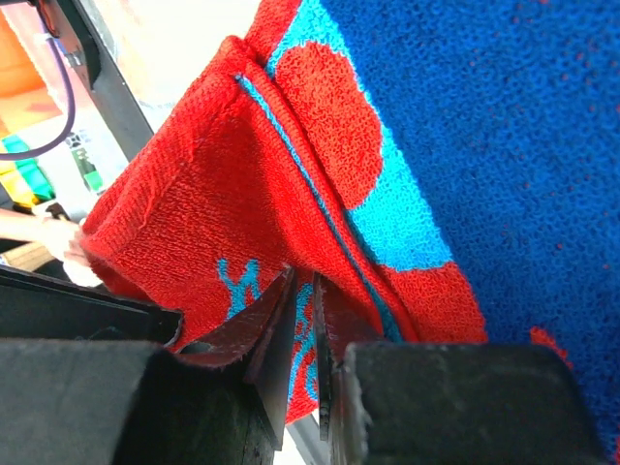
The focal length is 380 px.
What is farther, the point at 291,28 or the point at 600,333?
the point at 291,28

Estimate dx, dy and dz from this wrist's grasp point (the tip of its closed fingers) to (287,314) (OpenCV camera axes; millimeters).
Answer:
(-5, 8, -27)

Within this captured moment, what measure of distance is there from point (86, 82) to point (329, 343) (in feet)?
1.13

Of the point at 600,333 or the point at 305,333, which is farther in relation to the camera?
the point at 305,333

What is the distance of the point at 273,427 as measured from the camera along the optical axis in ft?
0.33

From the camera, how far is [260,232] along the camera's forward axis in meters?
0.14

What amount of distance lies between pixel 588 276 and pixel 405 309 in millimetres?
48

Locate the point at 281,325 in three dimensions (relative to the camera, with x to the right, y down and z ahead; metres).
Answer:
(-0.011, 0.028, 0.111)

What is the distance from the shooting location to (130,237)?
131 millimetres

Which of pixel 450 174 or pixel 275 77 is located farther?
pixel 275 77

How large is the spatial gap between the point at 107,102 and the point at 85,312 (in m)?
0.25

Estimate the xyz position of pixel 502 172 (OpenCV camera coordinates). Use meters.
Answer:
(0.032, -0.010, 0.066)

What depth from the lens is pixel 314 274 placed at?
0.440 feet

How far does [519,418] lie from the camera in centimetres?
3.0

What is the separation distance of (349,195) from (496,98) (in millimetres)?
46

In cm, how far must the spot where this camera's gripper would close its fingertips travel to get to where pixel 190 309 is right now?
4.8

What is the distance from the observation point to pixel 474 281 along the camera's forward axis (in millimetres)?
81

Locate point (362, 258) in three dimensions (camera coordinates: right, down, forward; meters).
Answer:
(0.012, 0.008, 0.105)

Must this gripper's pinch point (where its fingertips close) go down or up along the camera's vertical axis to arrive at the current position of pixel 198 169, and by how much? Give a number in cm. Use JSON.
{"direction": "up", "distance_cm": 3.8}

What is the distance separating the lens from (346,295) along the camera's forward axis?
4.69 inches

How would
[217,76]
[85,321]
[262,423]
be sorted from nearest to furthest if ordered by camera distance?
[262,423], [217,76], [85,321]

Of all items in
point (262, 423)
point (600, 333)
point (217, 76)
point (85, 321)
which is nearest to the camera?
point (600, 333)

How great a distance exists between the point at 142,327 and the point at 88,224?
0.04 meters

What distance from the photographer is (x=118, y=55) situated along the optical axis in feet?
0.80

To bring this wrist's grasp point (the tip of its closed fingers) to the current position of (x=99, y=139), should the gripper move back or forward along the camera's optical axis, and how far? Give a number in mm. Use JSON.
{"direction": "forward", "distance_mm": 325}

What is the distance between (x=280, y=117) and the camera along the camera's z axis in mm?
104

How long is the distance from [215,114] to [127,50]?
156 mm
